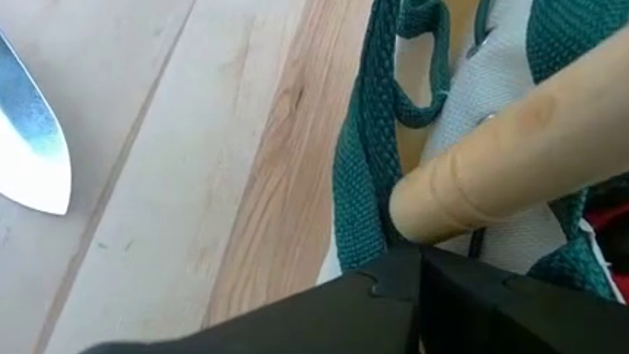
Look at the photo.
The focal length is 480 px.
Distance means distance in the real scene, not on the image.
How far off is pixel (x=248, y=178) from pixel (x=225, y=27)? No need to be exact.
around 3 inches
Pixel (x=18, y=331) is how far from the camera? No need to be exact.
around 6 inches
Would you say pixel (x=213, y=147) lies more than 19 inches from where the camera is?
no
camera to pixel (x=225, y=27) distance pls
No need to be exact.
around 8 inches
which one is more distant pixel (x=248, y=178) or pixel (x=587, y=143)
pixel (x=248, y=178)
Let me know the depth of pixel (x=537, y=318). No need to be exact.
around 2 inches
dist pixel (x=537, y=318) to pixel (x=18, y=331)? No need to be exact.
around 6 inches
